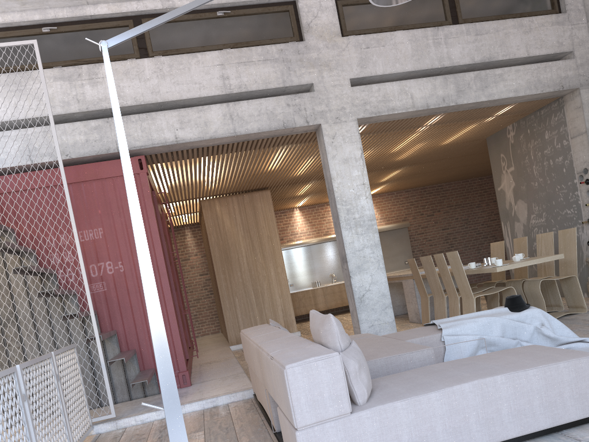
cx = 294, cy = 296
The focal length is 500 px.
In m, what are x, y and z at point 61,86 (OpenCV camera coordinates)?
(-2.92, -2.63, 6.32)

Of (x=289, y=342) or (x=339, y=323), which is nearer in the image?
(x=339, y=323)

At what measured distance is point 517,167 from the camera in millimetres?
9396

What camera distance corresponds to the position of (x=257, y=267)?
10.7 meters

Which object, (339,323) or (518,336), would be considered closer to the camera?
(339,323)

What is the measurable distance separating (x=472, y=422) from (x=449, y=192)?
14.0 m

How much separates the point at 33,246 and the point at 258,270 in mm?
5013

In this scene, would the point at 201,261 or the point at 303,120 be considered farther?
the point at 201,261

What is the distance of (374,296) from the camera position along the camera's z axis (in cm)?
708

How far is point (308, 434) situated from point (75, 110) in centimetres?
551

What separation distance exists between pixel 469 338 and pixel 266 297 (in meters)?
6.24

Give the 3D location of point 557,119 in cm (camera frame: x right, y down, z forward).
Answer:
(429, -289, 824)

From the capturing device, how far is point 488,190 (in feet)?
52.7

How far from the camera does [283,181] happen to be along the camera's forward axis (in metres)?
10.4

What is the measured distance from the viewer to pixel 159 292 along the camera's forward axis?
665cm

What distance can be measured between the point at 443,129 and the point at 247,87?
148 inches

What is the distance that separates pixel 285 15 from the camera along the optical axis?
6.95m

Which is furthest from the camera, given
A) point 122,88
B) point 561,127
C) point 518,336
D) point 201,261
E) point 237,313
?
point 201,261

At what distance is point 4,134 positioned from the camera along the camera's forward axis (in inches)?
244

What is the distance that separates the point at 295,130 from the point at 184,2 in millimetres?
2151

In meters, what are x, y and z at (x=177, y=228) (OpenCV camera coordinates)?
(-3.31, -1.93, 14.26)

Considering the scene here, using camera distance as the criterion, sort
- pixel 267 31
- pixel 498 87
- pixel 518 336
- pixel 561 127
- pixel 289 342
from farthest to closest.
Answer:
pixel 561 127 > pixel 498 87 > pixel 267 31 > pixel 518 336 > pixel 289 342

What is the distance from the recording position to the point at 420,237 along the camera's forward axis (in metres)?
15.6
